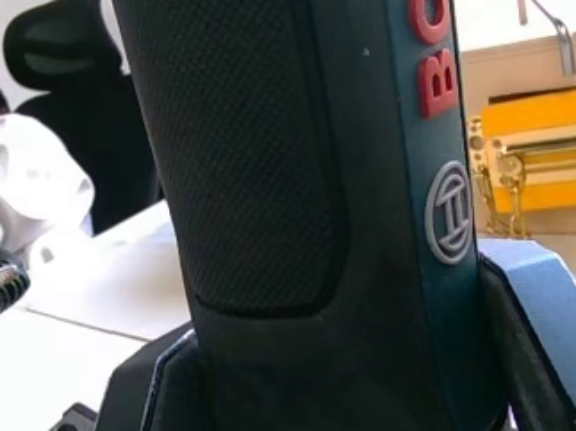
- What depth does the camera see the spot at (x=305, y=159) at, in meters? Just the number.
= 0.07
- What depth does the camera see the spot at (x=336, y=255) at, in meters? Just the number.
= 0.07
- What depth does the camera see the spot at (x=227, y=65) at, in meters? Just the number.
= 0.07
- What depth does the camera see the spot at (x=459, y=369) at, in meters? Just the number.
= 0.07
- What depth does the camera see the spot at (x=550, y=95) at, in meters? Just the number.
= 0.41
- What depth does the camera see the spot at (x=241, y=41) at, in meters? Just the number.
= 0.06
